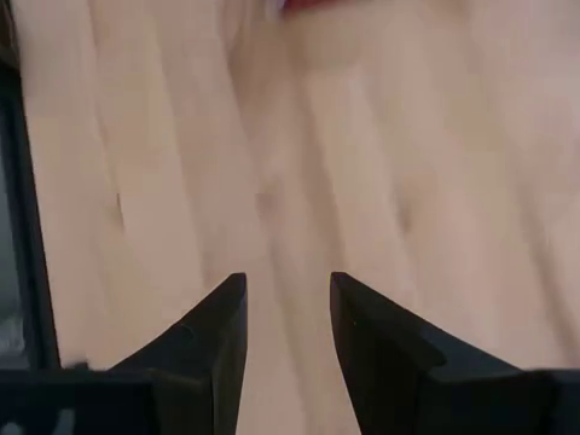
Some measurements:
What's the camera depth reading for point (92, 35)?
approximately 28.0 centimetres
What's the camera depth reading for point (343, 119)?
approximately 28.5 centimetres
What's the camera depth reading for point (404, 184)?
approximately 28.2 centimetres
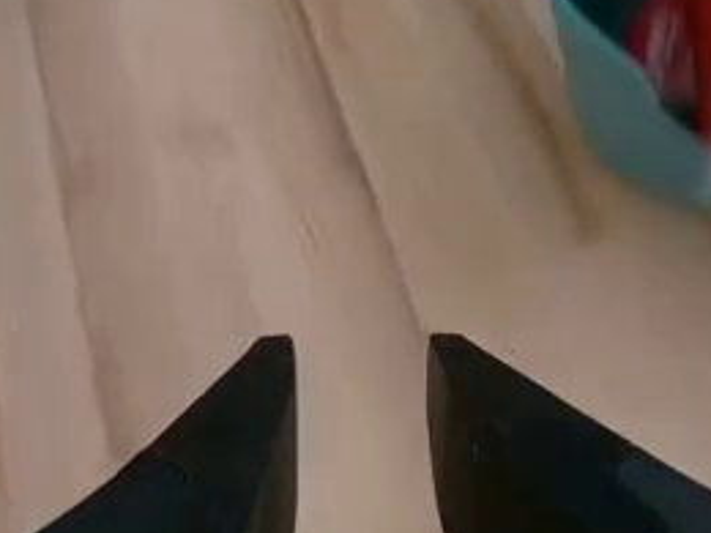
What's the camera depth reading for point (523, 353)?
approximately 34.7 centimetres
What's the camera depth reading for point (482, 375)?
approximately 9.5 centimetres
What's the camera depth reading for point (329, 280)?
approximately 37.2 centimetres
